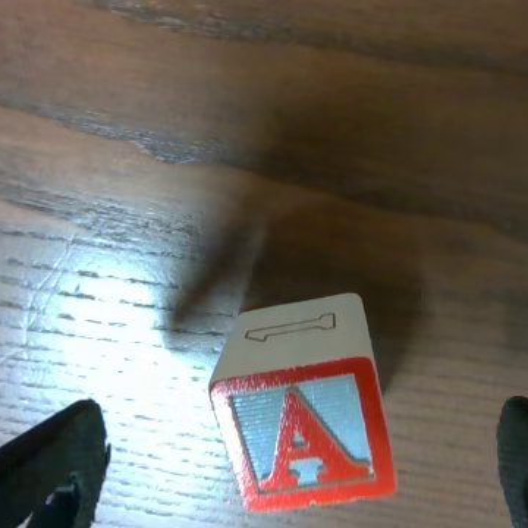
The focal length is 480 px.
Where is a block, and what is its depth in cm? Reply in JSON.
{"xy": [294, 379], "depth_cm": 8.2}
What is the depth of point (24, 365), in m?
0.12
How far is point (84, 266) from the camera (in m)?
0.11
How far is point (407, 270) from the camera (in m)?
0.11
